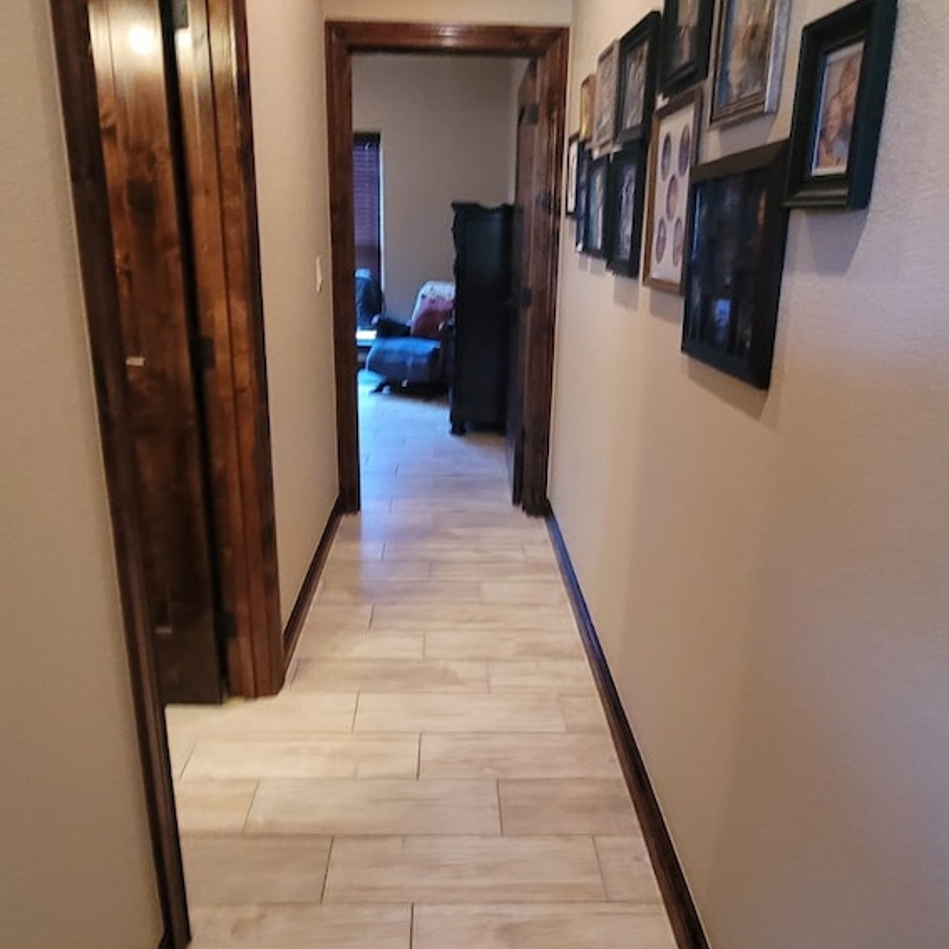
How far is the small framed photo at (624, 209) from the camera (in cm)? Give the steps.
Edge pixels: (631, 141), (624, 277)
True size: about 37.5 cm
Apparent size = sqrt((631 - 624)^2 + (277 - 141)^2) = 136 px
Focal length: about 740 px
Depth = focal length * true size / apparent size = 740 * 37.5 / 136 = 204.0 cm
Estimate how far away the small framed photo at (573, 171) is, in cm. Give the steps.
Edge pixels: (576, 134), (567, 217)
True size: about 33.3 cm
Apparent size = sqrt((576 - 567)^2 + (217 - 134)^2) = 83 px
Depth = focal length * true size / apparent size = 740 * 33.3 / 83 = 296.9 cm
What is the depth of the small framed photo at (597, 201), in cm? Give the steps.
Edge pixels: (598, 158), (593, 257)
True size: about 32.9 cm
Apparent size = sqrt((598 - 593)^2 + (257 - 158)^2) = 99 px
Depth = focal length * true size / apparent size = 740 * 32.9 / 99 = 245.9 cm
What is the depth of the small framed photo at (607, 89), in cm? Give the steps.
Edge pixels: (608, 45), (602, 151)
True size: about 32.5 cm
Apparent size = sqrt((608 - 602)^2 + (151 - 45)^2) = 106 px
Depth = focal length * true size / apparent size = 740 * 32.5 / 106 = 226.9 cm
